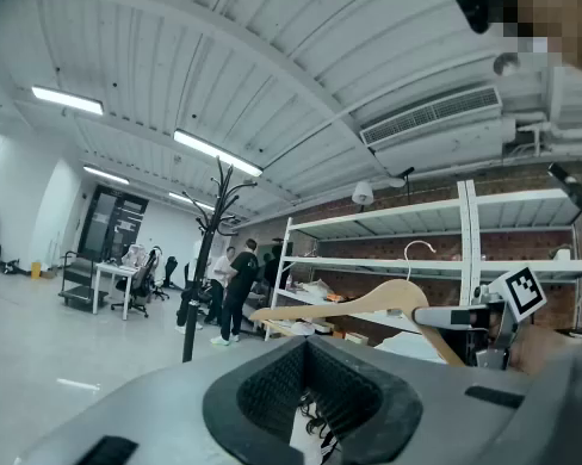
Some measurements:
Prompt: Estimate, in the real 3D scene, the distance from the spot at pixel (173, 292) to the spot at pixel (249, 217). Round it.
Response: 323 centimeters

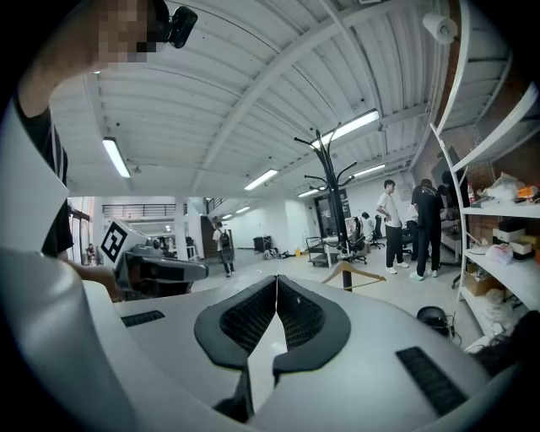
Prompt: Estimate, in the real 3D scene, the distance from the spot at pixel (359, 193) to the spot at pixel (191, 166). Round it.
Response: 609 centimeters

